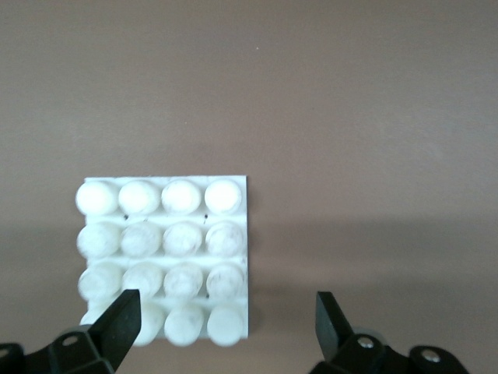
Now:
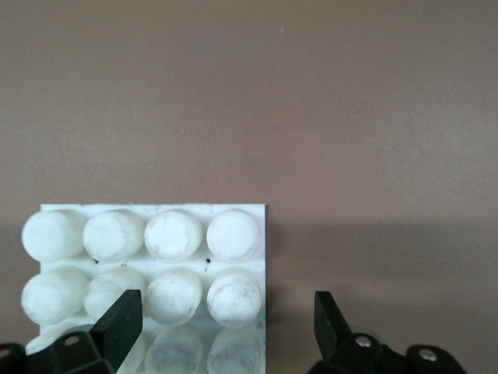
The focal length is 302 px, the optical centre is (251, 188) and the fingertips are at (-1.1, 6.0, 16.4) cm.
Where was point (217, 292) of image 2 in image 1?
[212, 234]
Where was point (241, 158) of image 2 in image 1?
[229, 142]
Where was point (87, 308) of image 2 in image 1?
[123, 247]
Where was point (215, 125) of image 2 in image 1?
[210, 118]
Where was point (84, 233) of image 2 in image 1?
[118, 196]
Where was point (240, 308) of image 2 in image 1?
[228, 246]
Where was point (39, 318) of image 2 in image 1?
[90, 254]
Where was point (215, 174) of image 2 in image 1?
[210, 155]
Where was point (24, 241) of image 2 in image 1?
[78, 202]
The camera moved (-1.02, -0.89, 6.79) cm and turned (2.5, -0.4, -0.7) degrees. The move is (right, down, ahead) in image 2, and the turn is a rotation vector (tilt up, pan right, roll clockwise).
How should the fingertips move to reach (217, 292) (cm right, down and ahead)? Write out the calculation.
In image 1: (212, 234)
Lens distortion: small
Corrected for the turn = (212, 234) rotated by (-2.5, 0.4, 0.7) degrees = (213, 247)
Shift in y = 247 - 292 = -45 px
Pixels from centre = 247 - 188 = 59 px
Depth = (focal length × move down - pixels from centre × move ahead) / shift = (302 × (-0.89) - 59 × 6.79) / (-45) = (-268.78 - 400.61) / (-45) = -669.39 / (-45) = 14.9 cm
Right of the camera = (x - centre x) × depth / focal length = (217 - 251) × 14.9 / 302 = -1.7 cm
Down from the camera = (y - centre y) × depth / focal length = (292 - 188) × 14.9 / 302 = 5.1 cm
From the fingertips = (right, down, depth) - fingertips = (-1.7, 5.1, 14.9) - (-1.1, 6.0, 16.4) = (-0.6, -0.9, -1.5) cm
Between the fingers? yes
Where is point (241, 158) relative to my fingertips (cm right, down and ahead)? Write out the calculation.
In image 1: (229, 142)
Lens distortion: small
Corrected for the turn = (229, 142) rotated by (-2.5, 0.4, 0.7) degrees = (232, 155)
Shift in x = 232 - 241 = -9 px, too small to triangulate
Estimated depth ≈ 17.4 cm
Right of the camera = (x - centre x) × depth / focal length = (241 - 251) × 17.4 / 302 = -0.6 cm
Down from the camera = (y - centre y) × depth / focal length = (158 - 188) × 17.4 / 302 = -1.7 cm
From the fingertips = (right, down, depth) - fingertips = (-0.6, -1.7, 17.4) - (-1.1, 6.0, 16.4) = (0.5, -7.7, 1.0) cm
Between the fingers? no
